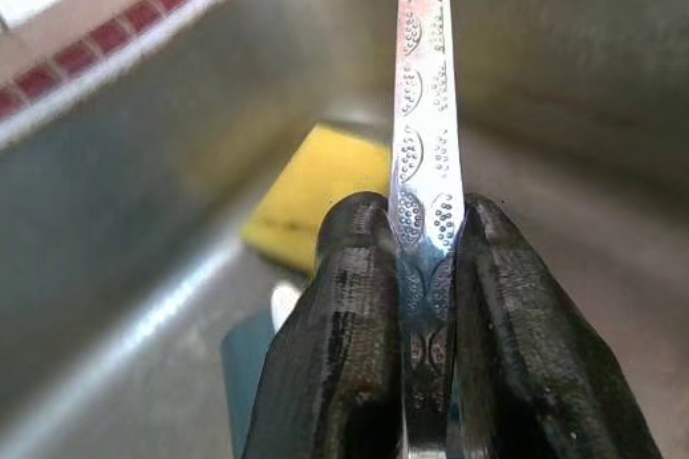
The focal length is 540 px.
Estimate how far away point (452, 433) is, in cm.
7.7
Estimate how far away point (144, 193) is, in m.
0.278
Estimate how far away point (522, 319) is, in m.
0.063
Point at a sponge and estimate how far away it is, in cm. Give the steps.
Location: (335, 165)
Opposite edges: (278, 261), (364, 139)
Span in pixels = √((364 − 278)² + (261 − 139)²) = 149 px
True span ≈ 9.3 cm
Distance from the camera = focal length × true span / span in pixels = 540 × 9.3 / 149 = 33.7 cm
